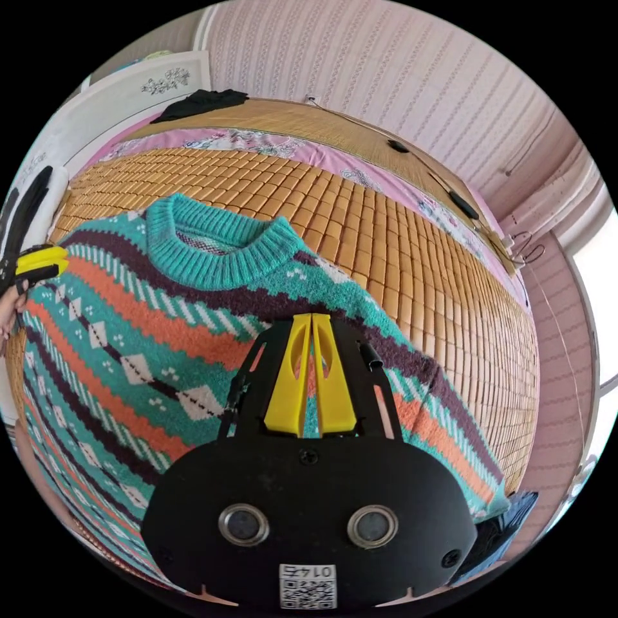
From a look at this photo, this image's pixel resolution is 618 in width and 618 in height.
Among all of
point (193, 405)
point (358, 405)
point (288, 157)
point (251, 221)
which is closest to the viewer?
point (358, 405)

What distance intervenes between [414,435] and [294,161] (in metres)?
0.489

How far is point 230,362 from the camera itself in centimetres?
14.0

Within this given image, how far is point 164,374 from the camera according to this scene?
123 mm

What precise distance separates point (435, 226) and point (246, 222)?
0.413 meters

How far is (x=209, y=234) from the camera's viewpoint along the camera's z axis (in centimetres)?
17.4

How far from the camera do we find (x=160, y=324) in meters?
0.136

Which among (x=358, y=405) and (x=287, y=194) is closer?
(x=358, y=405)

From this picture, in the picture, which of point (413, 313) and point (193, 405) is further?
point (413, 313)

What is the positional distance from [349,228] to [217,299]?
8.23 inches

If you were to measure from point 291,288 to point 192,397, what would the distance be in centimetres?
13.1

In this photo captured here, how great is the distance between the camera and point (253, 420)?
0.193 ft

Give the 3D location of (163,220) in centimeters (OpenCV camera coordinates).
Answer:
(-17.8, -11.6, 15.8)

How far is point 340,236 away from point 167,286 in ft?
0.731

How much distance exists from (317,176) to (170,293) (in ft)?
1.070

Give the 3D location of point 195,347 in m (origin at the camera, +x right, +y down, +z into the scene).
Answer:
(-0.099, 0.027, 0.137)

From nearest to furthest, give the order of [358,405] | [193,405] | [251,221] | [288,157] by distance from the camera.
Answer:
[358,405] < [193,405] < [251,221] < [288,157]

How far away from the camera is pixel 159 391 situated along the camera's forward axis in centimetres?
11.7

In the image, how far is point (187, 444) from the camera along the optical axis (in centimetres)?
10.7

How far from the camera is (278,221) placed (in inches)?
7.15

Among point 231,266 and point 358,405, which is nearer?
point 358,405

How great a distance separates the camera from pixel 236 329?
0.493ft

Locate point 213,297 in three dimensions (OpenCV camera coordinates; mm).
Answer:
(-90, -17, 154)
